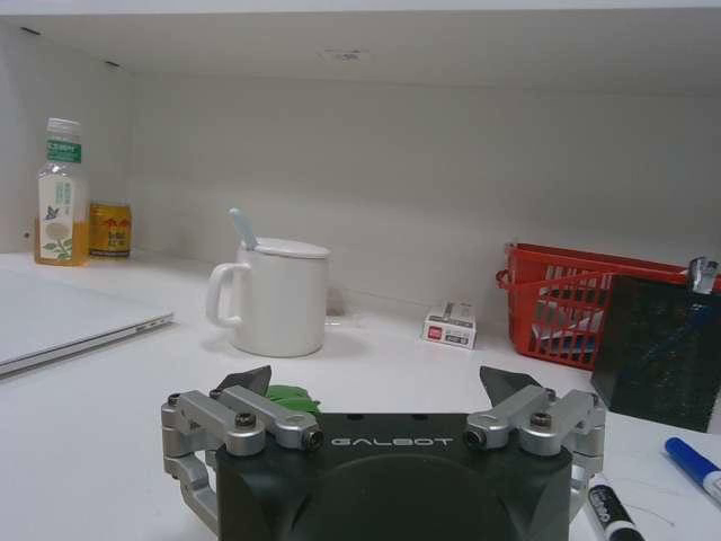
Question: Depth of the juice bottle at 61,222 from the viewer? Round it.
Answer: Around 61cm.

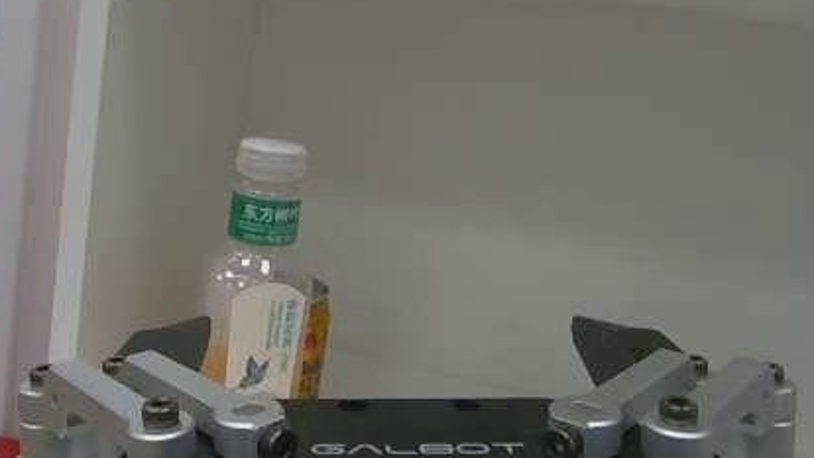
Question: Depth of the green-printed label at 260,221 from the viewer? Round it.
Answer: Around 44cm.

